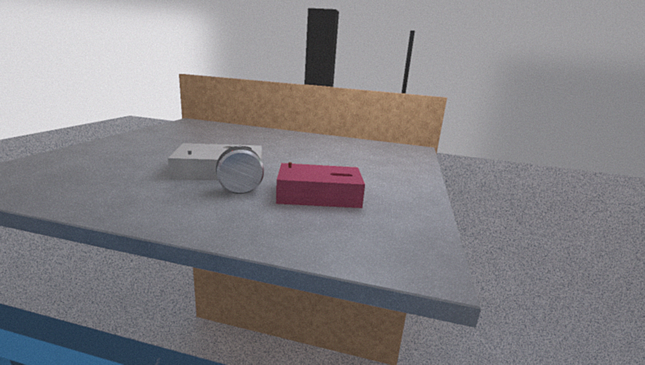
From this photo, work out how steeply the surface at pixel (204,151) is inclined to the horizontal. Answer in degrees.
0 degrees

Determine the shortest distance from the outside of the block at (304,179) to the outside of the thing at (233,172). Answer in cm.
2.8 centimeters

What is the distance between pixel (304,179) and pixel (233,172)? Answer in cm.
13.1 centimeters

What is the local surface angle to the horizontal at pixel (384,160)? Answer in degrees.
0 degrees

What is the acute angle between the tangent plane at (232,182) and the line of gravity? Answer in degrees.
0 degrees

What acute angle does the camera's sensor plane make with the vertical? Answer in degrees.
20 degrees

